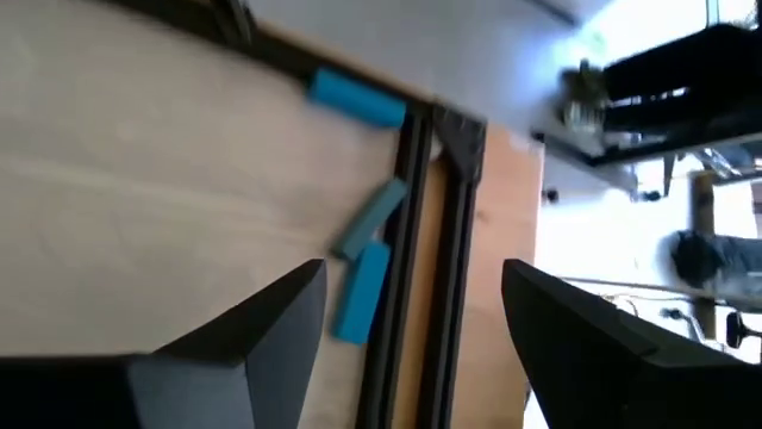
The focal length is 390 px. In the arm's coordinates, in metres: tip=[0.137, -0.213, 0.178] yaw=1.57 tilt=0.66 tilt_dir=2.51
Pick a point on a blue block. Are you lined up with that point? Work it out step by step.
Blue block: at (363, 285)
Where the gripper would land if lowered straight down: (283, 278)
Offset right in the picture ≈ 0.059 m
Offset up in the picture ≈ -0.005 m
Picture right, in the arm's axes = (cos(yaw), sin(yaw)) = (cos(1.57), sin(1.57)) = (0.001, 1.000)
Picture up, in the arm's axes = (-sin(yaw), cos(yaw)) = (-1.000, 0.001)
Move = offset right × picture right + offset up × picture up = 0.059 × (0.001, 1.000) + (-0.005) × (-1.000, 0.001) = (0.005, 0.059) m
New position = tip + move = (0.137, -0.213) + (0.005, 0.059) = (0.142, -0.154) m
Length of the move = √(0.005² + 0.059²) = 0.059 m
Lined up (within 0.02 m)? 0.059 ≥ 0.02, so no
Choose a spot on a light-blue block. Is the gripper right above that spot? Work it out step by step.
Light-blue block: at (389, 194)
Where the gripper would land if lowered straight down: (283, 278)
Offset right in the picture ≈ 0.076 m
Offset up in the picture ≈ 0.065 m
Picture right, in the arm's axes = (cos(yaw), sin(yaw)) = (cos(1.57), sin(1.57)) = (0.001, 1.000)
Picture up, in the arm's axes = (-sin(yaw), cos(yaw)) = (-1.000, 0.001)
Move = offset right × picture right + offset up × picture up = 0.076 × (0.001, 1.000) + 0.065 × (-1.000, 0.001) = (-0.065, 0.076) m
New position = tip + move = (0.137, -0.213) + (-0.065, 0.076) = (0.072, -0.137) m
Length of the move = √((-0.065)² + 0.076²) = 0.100 m
Lined up (within 0.02 m)? 0.100 ≥ 0.02, so no
